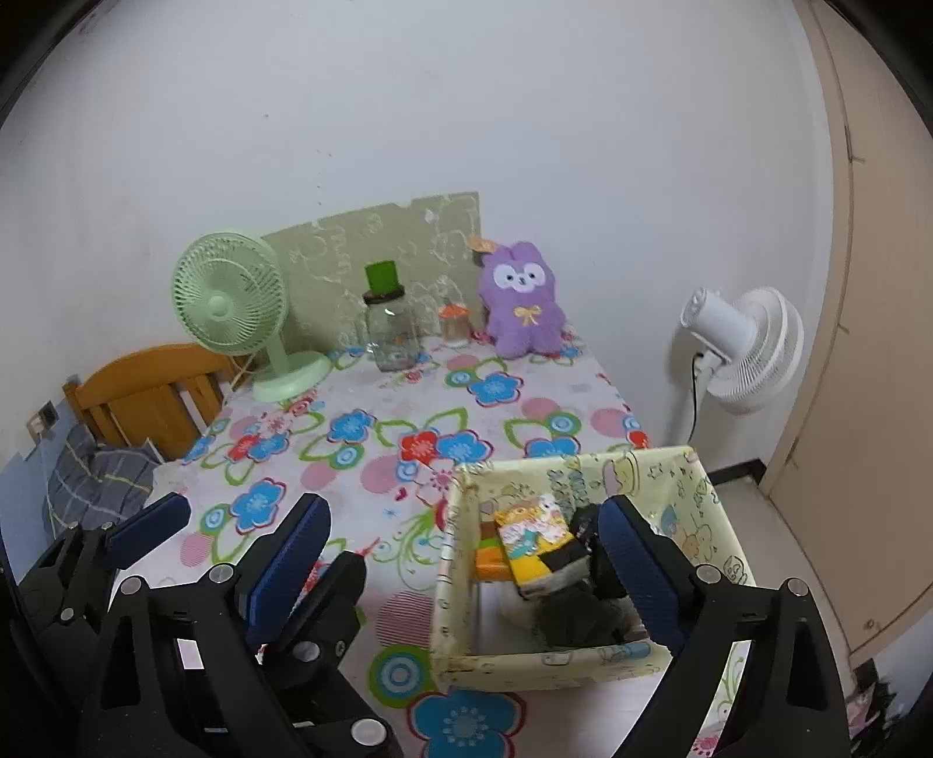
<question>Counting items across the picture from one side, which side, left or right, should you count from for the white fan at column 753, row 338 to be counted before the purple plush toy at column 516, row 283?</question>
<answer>right</answer>
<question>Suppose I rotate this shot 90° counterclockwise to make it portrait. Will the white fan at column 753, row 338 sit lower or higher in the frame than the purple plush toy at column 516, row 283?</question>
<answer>higher</answer>
